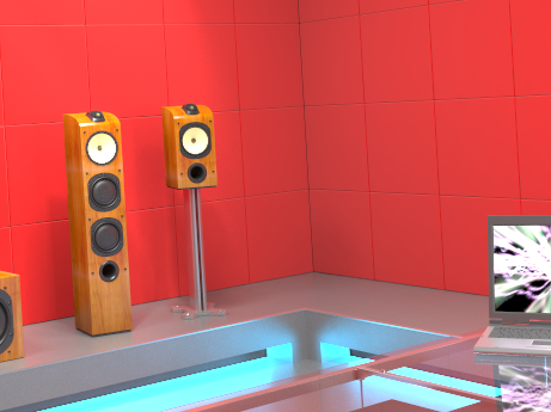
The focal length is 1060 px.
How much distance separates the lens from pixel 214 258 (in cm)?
601

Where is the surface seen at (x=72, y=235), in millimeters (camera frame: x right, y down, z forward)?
(-970, 146, 5034)

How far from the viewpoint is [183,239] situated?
231 inches

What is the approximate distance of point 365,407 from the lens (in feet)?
7.10

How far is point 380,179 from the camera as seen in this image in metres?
6.01

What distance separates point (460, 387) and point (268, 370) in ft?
9.81

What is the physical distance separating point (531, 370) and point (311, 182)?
13.4 feet

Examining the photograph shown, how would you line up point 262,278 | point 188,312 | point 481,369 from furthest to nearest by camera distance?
1. point 262,278
2. point 188,312
3. point 481,369

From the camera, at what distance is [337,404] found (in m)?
2.19

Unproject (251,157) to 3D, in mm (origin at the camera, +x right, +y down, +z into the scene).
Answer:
(-139, -284, 6160)

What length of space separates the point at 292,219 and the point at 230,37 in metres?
1.15

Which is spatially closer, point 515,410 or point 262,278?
point 515,410

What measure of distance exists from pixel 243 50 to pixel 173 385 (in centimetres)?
206

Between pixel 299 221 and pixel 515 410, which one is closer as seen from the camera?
pixel 515 410

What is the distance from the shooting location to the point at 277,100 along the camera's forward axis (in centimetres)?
627

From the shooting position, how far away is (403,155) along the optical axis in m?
5.87

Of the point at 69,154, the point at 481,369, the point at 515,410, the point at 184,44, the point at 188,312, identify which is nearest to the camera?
the point at 515,410

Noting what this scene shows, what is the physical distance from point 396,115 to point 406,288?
934 millimetres

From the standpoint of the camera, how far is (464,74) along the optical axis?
549 cm

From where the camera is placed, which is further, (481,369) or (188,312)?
(188,312)

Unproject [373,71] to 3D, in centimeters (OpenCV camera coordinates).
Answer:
(54, -75, 596)

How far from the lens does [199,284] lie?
532cm

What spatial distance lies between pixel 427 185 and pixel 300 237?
3.22 feet
